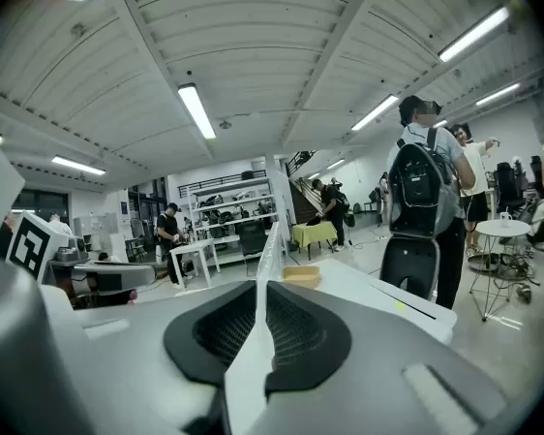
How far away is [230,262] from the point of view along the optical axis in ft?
11.236

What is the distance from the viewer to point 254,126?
2.813 m

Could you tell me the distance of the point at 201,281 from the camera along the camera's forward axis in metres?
2.580

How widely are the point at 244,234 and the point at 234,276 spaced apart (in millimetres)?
840

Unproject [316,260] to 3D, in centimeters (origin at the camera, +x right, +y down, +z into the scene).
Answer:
(84.2, 81.3, 269.2)

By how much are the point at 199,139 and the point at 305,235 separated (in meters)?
2.851

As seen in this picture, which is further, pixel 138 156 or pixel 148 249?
pixel 148 249

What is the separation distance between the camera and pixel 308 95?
1.883m

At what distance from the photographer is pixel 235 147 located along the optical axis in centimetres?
363.2

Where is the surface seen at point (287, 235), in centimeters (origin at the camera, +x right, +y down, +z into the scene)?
(39.9, 45.8, 361.5)

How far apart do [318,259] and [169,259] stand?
2.831 metres

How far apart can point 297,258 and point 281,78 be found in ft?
10.475

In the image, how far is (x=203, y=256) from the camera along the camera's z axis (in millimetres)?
2230

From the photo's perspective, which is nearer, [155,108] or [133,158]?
[155,108]

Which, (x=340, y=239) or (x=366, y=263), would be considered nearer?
(x=366, y=263)

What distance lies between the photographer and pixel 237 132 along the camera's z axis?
2.897 meters

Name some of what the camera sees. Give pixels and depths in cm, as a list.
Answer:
- yellow block [302,274]: 61.2 cm

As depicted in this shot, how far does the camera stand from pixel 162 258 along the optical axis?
2.346m
